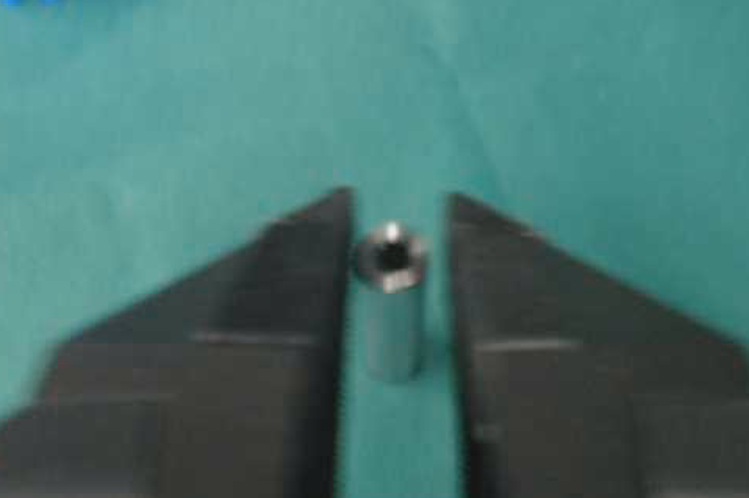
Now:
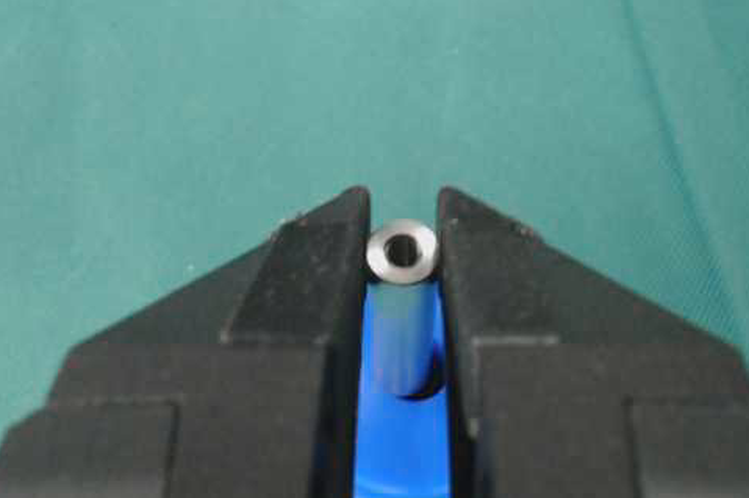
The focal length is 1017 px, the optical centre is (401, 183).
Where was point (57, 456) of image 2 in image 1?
on the gripper
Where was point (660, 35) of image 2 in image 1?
out of view
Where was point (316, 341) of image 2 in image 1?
on the gripper
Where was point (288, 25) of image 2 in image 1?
out of view
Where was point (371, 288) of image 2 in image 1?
moved
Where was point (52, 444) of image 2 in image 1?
on the gripper
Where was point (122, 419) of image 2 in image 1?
on the gripper
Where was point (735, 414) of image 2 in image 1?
on the gripper
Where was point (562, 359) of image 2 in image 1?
on the gripper
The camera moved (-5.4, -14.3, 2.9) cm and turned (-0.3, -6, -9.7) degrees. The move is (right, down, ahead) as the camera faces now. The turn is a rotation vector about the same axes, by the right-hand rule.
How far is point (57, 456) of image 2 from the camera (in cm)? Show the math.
Match in image 1: it moves with the camera, so can't triangulate
Depth ≈ 7.9 cm
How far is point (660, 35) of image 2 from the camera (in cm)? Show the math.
Match in image 1: out of view, so can't triangulate
Depth ≈ 29.4 cm
